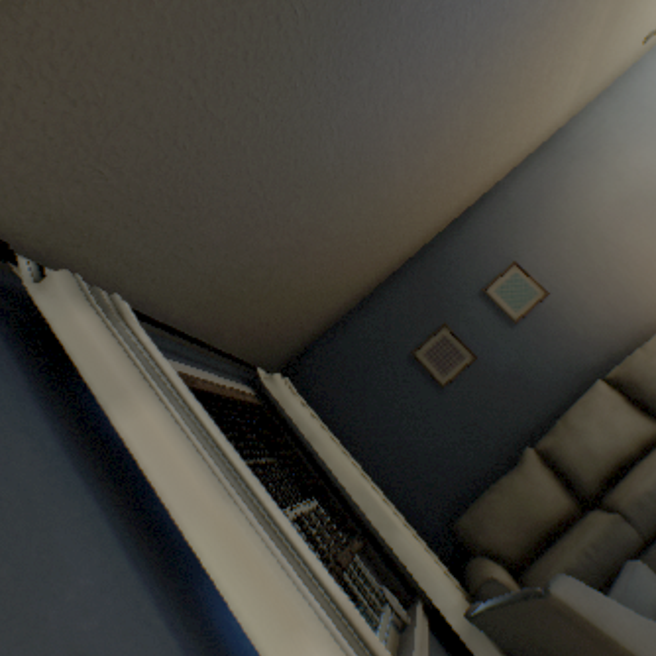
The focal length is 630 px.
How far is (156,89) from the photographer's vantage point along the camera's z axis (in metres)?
1.64

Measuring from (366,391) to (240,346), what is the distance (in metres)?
1.34

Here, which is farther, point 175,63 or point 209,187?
point 209,187

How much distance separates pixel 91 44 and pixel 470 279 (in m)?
3.93

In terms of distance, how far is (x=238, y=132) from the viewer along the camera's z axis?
207cm

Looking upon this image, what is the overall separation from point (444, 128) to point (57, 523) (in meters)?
2.80

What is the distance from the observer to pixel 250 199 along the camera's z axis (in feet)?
8.21

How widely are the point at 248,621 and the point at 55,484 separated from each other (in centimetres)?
48

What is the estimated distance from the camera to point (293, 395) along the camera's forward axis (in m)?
4.02

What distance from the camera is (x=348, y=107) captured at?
2433 millimetres

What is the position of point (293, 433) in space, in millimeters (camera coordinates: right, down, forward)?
(-237, 654, 4313)

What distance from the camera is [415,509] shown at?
4720mm

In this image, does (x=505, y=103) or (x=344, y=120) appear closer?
(x=344, y=120)

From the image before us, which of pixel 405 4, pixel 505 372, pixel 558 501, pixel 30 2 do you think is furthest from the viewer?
pixel 505 372

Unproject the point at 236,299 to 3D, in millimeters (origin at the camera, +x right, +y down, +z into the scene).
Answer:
(-479, -170, 3258)

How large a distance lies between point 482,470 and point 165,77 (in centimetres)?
380

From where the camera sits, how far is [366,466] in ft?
15.8

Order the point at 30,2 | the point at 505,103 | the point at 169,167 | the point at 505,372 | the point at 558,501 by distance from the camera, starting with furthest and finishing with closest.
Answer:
the point at 505,372
the point at 558,501
the point at 505,103
the point at 169,167
the point at 30,2

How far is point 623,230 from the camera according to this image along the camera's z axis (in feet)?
15.8

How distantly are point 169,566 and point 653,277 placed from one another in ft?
14.2

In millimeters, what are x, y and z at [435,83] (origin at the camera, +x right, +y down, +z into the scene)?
(495, -1147, 2796)

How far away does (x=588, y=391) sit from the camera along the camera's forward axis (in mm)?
4419
